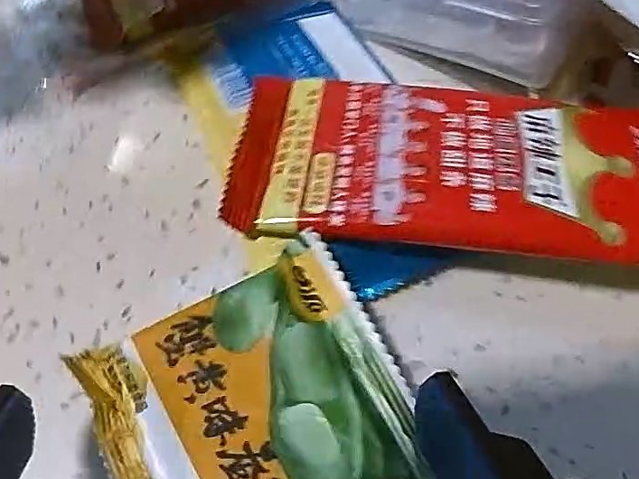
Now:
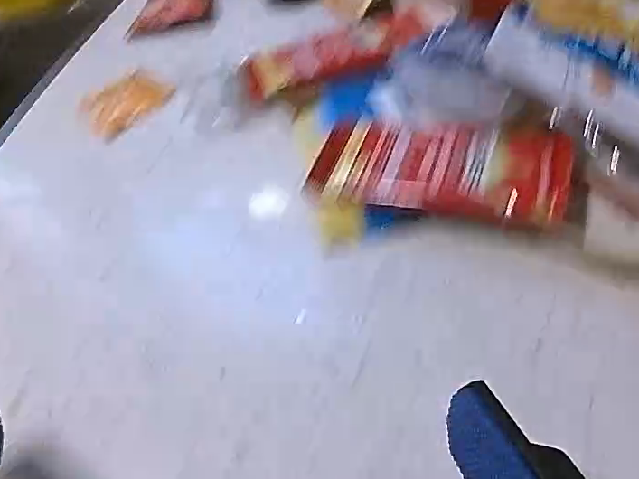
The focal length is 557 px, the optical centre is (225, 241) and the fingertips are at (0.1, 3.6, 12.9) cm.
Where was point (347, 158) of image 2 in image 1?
[294, 152]
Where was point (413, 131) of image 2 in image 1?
[408, 103]
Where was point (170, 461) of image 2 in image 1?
out of view
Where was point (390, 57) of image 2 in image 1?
out of view
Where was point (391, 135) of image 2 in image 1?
[368, 108]
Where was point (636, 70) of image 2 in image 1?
out of view
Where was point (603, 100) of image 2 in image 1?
out of view
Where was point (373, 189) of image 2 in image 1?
[365, 212]
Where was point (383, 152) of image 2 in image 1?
[363, 141]
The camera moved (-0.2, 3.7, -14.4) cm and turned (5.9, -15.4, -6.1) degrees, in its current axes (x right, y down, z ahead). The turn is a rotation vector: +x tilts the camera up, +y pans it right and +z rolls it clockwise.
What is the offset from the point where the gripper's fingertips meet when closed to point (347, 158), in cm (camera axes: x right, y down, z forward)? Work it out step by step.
Match in image 1: (294, 152)
Lens distortion: small
Corrected for the turn = (294, 152) rotated by (-5.9, 15.4, 6.1) degrees = (460, 222)
Parallax in x = 460 − 347 = 113 px
Pixels from centre = 460 − 225 = 235 px
Depth = (focal length × move right − pixels from centre × move ahead) ÷ parallax = (557 × (-0.2) − 235 × (-14.4)) ÷ 113 = (-111.4 − (-3384)) ÷ 113 = 3272.6 ÷ 113 = 29.0 cm
Right of the camera ≈ 6.5 cm
Down from the camera ≈ -4.4 cm
Offset = (right, down, depth) − fingertips = (6.5, -4.4, 29.0) − (0.1, 3.6, 12.9) = (6.4, -8.0, 16.1) cm
Would the fingertips close on that exact spot? no
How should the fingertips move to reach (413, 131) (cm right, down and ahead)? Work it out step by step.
Match in image 1: (408, 103)
Lens distortion: noticeable, but triangulation still works here
Corrected for the turn = (408, 103) rotated by (-5.9, 15.4, 6.1) degrees = (602, 179)
Parallax in x = 602 − 413 = 189 px
Pixels from centre = 602 − 225 = 377 px
Depth = (focal length × move right − pixels from centre × move ahead) ÷ parallax = (557 × (-0.2) − 377 × (-14.4)) ÷ 189 = (-111.4 − (-5428.8)) ÷ 189 = 5317.4 ÷ 189 = 28.1 cm
Right of the camera ≈ 10.0 cm
Down from the camera ≈ -5.8 cm
Offset = (right, down, depth) − fingertips = (10.0, -5.8, 28.1) − (0.1, 3.6, 12.9) = (9.9, -9.4, 15.2) cm
Would the fingertips close on that exact spot? no
